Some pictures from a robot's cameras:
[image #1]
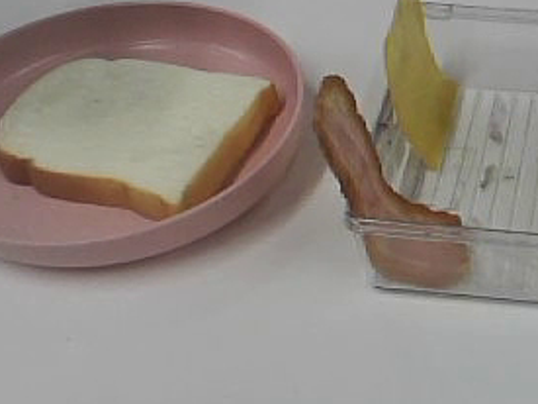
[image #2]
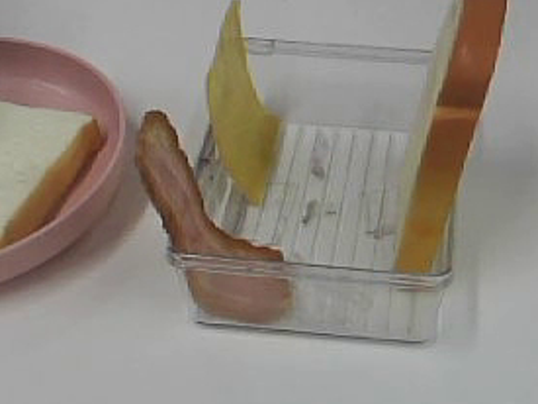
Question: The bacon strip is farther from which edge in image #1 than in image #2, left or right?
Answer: left

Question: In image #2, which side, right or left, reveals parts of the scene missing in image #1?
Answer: right

